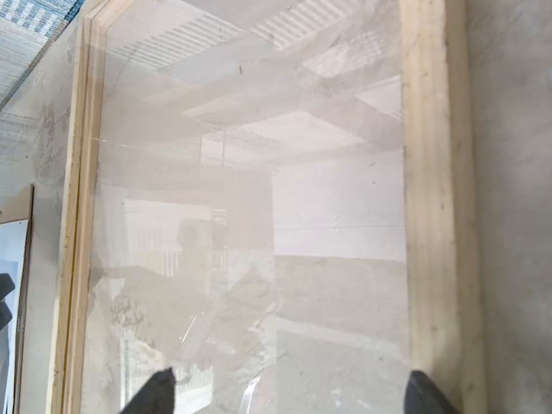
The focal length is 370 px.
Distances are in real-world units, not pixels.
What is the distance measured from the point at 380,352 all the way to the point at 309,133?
0.285 ft

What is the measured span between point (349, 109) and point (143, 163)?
17.9 cm

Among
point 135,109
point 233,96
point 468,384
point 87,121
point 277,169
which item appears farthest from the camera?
point 87,121

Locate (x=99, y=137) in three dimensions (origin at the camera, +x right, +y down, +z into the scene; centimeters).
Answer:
(-16.0, -6.0, 33.8)

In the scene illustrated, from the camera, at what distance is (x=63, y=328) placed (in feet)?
1.078

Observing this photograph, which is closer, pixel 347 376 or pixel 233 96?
pixel 347 376

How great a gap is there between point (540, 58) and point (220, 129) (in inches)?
5.98

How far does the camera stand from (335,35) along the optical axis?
0.506ft

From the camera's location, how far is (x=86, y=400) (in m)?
0.312

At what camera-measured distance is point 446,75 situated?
0.364 feet

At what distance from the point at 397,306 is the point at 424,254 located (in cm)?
2.4

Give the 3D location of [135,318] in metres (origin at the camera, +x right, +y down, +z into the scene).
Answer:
(-0.097, 0.072, 0.263)

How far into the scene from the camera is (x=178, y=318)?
225 millimetres

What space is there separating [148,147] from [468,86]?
0.717 feet

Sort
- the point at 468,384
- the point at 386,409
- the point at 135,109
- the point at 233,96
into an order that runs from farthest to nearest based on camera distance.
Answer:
the point at 135,109
the point at 233,96
the point at 386,409
the point at 468,384

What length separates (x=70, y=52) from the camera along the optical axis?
1.399 feet

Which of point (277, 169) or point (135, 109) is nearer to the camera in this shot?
point (277, 169)

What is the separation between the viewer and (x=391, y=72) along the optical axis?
13.4 cm

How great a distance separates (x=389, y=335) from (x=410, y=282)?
2.4 centimetres

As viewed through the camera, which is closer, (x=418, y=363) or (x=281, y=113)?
(x=418, y=363)

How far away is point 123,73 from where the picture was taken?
311 millimetres

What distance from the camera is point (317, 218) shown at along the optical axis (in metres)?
0.155

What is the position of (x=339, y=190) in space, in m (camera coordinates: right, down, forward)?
(0.026, -0.007, 0.148)
